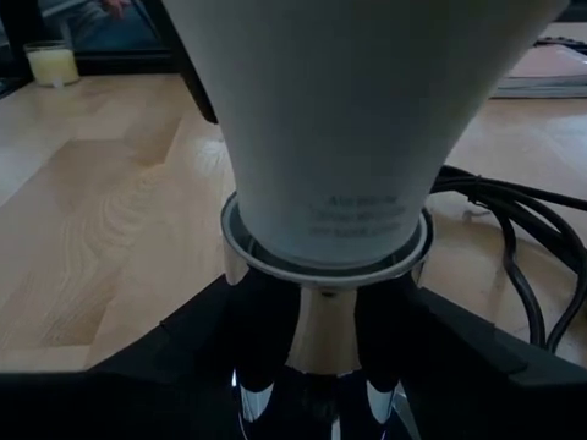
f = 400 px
Operator: Please tell me whether the spot at x=250, y=390 or the spot at x=557, y=61 is farther from the camera.
Robot: I'd go with the spot at x=557, y=61.
Operator: The spot at x=281, y=197 — depth?
Robot: 6.9 cm.
Operator: Report the depth value at the spot at x=243, y=204.
Robot: Maybe 7.9 cm.
